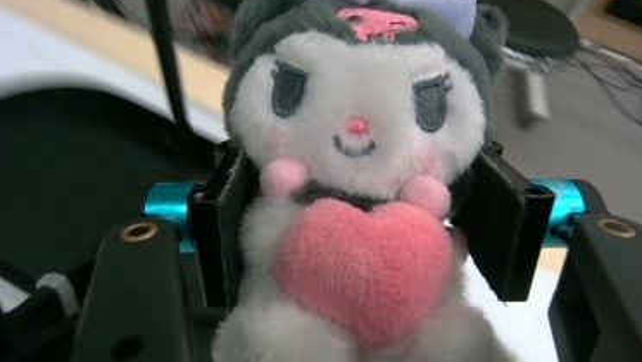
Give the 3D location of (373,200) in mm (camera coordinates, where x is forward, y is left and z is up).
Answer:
(85, -12, -4)

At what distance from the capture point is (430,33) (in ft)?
0.291

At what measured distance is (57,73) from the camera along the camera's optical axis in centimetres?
34.4

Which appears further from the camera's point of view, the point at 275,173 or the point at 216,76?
the point at 216,76

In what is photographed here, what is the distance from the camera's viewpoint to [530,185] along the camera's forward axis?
3.20 inches

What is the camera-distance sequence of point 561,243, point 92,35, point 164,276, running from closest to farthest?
point 164,276 → point 561,243 → point 92,35

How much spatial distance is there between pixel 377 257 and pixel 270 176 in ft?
0.103

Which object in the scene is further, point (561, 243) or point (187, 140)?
point (187, 140)

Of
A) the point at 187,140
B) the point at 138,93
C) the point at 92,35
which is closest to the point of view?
the point at 187,140

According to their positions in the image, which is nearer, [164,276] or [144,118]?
[164,276]

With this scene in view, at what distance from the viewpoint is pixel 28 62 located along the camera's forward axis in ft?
1.131

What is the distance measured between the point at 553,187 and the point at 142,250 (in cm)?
8.8

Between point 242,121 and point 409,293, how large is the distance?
5.6 cm

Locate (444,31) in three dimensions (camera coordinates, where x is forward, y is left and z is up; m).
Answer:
(0.089, -0.030, 0.036)

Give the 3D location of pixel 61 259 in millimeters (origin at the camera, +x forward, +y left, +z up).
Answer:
(248, 172, -52)

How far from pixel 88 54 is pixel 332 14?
1.207ft

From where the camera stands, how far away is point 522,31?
80.0 centimetres

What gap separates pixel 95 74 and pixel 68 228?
0.540 ft

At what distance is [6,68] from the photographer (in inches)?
13.24

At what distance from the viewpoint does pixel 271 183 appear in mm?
86

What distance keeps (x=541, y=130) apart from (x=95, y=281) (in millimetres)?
1776

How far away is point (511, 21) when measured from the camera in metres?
0.820

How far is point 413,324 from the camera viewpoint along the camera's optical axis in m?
0.069
